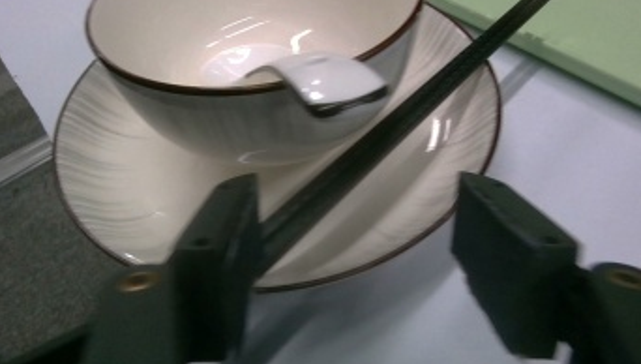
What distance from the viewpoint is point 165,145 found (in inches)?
7.38

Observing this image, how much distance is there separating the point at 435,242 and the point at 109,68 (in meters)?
0.128

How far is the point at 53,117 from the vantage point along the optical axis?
222 millimetres

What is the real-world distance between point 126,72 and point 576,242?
4.60 inches

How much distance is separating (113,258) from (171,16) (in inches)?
3.92

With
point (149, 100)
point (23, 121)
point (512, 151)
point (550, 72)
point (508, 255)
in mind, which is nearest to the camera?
point (508, 255)

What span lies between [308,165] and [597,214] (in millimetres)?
119

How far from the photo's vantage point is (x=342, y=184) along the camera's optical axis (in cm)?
10.7

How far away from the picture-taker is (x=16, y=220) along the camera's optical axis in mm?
1043

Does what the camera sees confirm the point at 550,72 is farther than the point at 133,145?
Yes

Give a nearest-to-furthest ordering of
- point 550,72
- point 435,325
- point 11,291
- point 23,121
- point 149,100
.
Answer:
point 149,100 < point 435,325 < point 550,72 < point 11,291 < point 23,121

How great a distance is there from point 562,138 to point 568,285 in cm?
14.1

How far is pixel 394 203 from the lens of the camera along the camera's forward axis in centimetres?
16.3

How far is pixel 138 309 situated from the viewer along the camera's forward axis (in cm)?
6.2

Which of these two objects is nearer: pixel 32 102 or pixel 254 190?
pixel 254 190

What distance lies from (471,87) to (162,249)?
14.1 centimetres

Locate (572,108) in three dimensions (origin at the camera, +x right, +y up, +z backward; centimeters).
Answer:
(12.3, 3.6, -19.7)

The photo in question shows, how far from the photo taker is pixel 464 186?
9.0cm

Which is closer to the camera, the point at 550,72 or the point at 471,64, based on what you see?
the point at 471,64

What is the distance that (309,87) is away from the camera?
3.84 inches

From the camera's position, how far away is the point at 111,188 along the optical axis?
0.167m

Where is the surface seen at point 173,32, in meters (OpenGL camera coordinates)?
(-0.061, 0.062, -0.167)

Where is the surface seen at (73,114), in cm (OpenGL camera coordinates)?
(-10.8, 2.9, -17.6)
